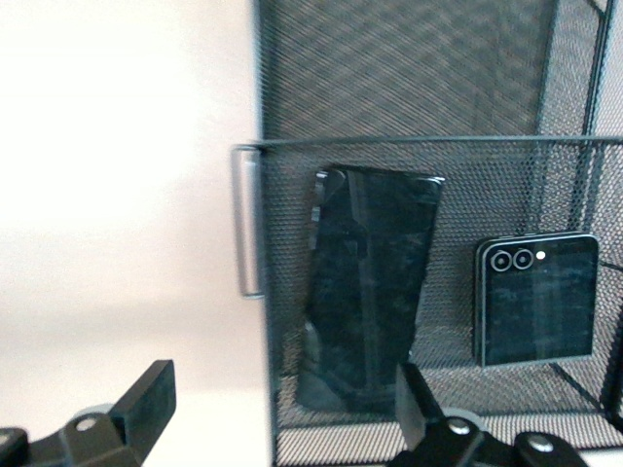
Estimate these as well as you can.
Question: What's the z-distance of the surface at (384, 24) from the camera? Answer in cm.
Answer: 31.5

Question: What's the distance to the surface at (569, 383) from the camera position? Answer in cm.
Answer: 29.5

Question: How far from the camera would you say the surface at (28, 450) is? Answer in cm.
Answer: 10.1

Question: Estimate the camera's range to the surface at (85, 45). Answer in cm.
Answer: 30.9

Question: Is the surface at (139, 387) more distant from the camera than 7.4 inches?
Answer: no

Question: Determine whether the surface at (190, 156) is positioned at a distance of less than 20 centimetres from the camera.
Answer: no

